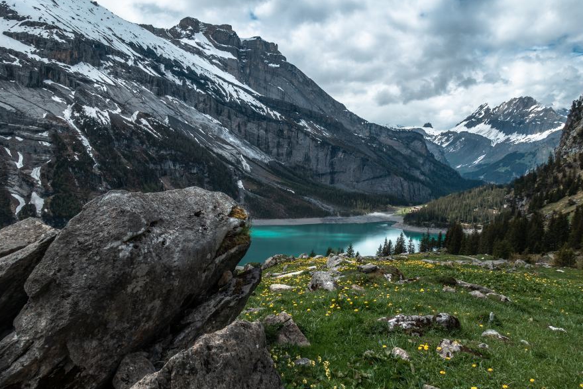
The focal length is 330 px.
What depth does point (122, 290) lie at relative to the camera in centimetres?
835

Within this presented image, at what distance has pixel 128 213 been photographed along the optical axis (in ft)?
29.2

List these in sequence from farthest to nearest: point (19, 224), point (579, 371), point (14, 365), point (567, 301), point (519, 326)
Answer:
point (567, 301) → point (519, 326) → point (19, 224) → point (579, 371) → point (14, 365)

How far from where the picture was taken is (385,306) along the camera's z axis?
1484 centimetres

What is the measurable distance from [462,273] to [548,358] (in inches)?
747

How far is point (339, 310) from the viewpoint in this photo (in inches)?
559

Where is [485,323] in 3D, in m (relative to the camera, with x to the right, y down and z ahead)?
(7.93, 5.31, 13.66)

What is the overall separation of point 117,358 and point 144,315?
1.13 metres

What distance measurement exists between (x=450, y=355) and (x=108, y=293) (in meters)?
9.45

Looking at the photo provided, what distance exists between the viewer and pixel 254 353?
310 inches

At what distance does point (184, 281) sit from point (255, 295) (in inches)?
444

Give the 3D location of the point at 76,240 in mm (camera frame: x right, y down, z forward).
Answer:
(-5335, 1158, 8247)

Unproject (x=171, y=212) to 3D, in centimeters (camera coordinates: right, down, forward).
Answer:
(-365, 56, 1014)

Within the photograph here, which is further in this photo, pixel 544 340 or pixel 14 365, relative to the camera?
pixel 544 340

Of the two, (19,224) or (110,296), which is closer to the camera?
(110,296)

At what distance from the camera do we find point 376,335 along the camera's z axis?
11.4m

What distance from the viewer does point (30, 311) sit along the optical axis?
7817 millimetres

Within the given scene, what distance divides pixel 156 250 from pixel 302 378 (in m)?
5.18

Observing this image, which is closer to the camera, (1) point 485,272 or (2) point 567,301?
(2) point 567,301

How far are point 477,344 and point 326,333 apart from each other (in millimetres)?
4827

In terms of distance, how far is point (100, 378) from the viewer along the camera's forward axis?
26.7 feet

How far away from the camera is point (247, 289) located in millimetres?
11922

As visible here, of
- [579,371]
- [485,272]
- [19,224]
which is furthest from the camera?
[485,272]
